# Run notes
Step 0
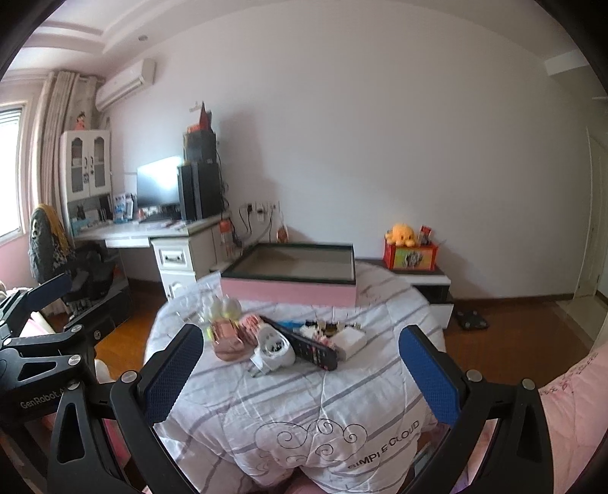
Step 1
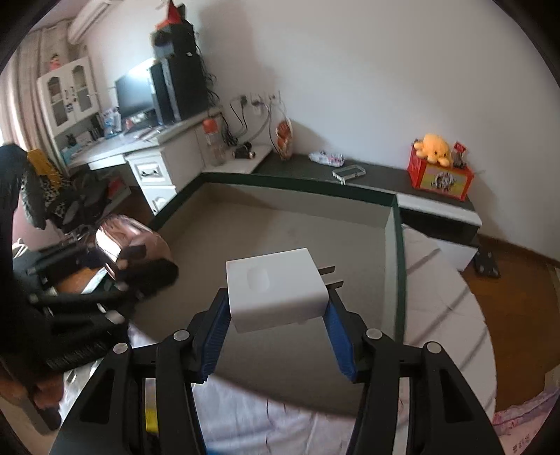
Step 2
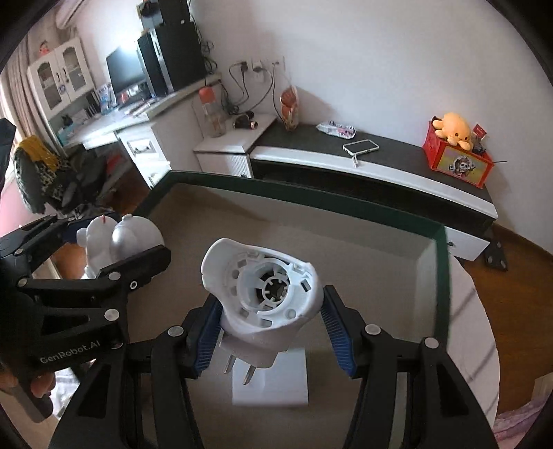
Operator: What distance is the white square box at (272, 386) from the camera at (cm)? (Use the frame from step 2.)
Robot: 11.0 centimetres.
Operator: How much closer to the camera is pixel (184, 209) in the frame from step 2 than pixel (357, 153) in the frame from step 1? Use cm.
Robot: 82.7 centimetres.
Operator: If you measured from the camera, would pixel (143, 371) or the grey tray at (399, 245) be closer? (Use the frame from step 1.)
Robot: Pixel (143, 371).
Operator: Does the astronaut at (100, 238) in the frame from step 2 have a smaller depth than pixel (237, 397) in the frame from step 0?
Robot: Yes.
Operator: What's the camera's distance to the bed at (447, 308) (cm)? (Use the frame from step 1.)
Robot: 16.8 centimetres.
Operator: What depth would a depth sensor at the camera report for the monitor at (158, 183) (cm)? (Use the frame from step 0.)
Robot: 149.3 centimetres.
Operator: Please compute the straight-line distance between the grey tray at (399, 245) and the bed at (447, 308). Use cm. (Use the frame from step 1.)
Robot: 9.7 centimetres.
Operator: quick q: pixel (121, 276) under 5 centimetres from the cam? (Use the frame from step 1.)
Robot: No.
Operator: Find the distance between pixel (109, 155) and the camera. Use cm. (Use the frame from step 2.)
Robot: 154.0 centimetres.
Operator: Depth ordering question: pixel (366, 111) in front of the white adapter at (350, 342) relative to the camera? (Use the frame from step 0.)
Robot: No.
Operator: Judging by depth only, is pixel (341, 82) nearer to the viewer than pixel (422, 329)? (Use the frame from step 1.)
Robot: No.
